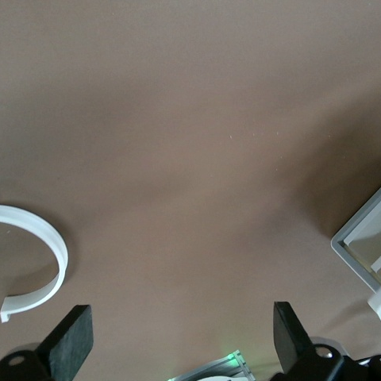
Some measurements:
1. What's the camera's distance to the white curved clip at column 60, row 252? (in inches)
Approx. 16.1 inches
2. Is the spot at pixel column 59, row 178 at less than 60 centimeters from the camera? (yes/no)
Yes
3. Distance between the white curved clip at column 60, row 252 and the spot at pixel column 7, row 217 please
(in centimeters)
Approx. 7.7 centimeters
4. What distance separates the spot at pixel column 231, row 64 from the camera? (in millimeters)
Approx. 348 millimeters
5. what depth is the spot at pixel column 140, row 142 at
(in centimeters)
Approx. 37.2 centimeters
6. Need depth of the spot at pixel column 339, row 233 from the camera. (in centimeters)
Approx. 48.5 centimeters
